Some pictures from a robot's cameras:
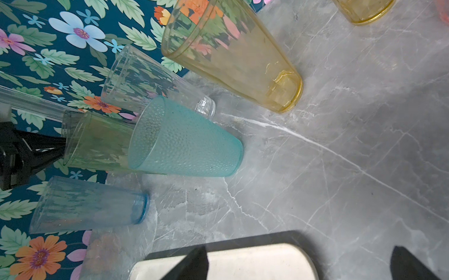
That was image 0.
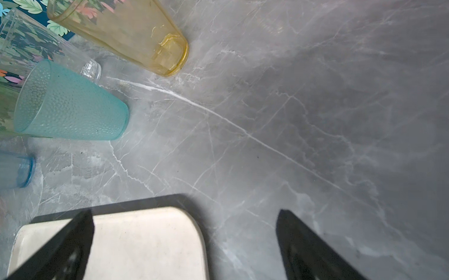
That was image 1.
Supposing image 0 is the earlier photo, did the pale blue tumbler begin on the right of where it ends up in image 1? yes
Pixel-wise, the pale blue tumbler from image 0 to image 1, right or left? left
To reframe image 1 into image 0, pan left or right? left
